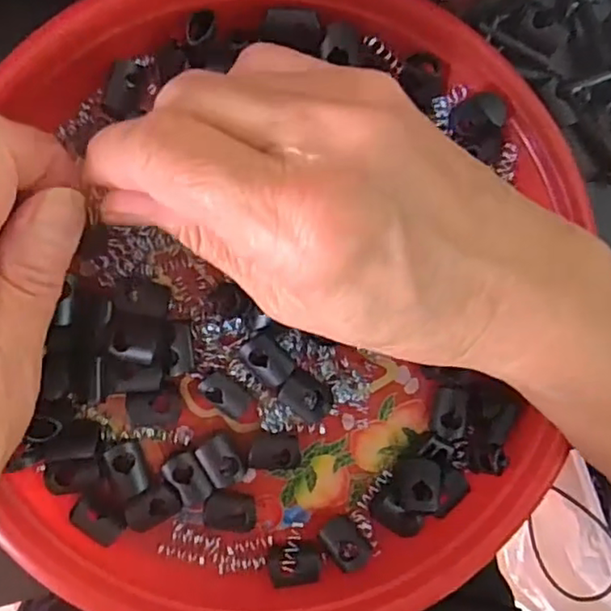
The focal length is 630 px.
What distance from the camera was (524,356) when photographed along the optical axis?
17.9cm

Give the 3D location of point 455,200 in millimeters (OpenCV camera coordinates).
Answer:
(37, -26, 156)

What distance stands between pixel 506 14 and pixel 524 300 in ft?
0.443

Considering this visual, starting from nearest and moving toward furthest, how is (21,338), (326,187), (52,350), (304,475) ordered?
(326,187)
(21,338)
(52,350)
(304,475)

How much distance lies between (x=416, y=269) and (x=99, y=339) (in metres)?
0.130

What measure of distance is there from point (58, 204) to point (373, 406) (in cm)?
14.4

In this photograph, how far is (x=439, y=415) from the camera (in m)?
0.254

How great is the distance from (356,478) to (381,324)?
11.7 centimetres

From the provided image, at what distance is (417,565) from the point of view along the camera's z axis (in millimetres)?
248

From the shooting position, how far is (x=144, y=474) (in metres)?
0.237

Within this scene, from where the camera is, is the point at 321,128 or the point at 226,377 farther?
the point at 226,377

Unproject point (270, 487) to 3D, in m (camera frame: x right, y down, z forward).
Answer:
(-0.014, 0.072, 0.250)

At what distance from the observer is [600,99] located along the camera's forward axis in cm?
25.8

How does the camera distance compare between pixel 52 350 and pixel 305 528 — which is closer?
pixel 52 350

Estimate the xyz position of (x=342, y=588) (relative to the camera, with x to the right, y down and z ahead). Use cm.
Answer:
(1.4, 10.9, 24.7)

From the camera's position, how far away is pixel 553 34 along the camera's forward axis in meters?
0.251

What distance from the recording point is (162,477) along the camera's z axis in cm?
23.6

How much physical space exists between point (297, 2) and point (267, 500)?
7.30 inches

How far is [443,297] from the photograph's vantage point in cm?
15.9

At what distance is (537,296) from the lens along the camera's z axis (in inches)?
6.78

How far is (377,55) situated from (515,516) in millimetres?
181

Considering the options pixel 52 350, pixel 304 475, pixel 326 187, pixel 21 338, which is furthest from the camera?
pixel 304 475

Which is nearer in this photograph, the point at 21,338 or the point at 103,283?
the point at 21,338
